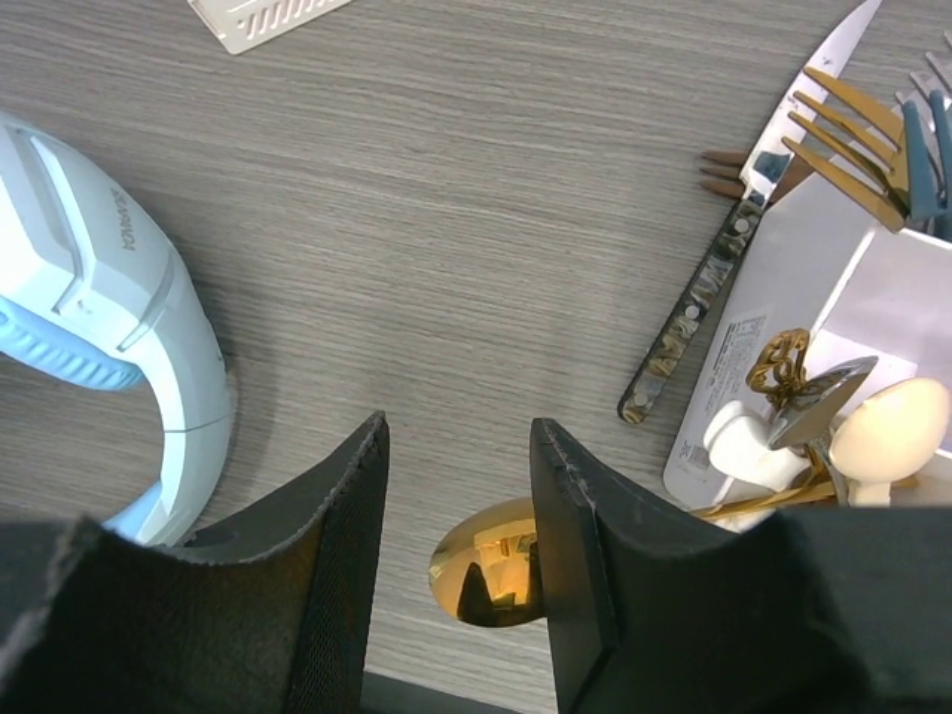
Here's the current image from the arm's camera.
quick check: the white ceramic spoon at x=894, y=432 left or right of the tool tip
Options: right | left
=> right
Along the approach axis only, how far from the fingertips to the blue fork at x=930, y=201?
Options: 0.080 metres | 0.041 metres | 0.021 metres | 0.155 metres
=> 0.041 metres
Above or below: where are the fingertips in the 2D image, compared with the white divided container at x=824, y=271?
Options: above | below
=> below
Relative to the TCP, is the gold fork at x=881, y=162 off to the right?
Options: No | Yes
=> Yes
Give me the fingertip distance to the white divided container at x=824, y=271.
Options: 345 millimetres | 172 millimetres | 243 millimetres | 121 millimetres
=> 121 millimetres
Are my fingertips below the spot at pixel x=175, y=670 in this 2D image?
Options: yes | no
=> no
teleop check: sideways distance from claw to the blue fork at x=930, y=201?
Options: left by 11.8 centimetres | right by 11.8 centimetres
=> right by 11.8 centimetres
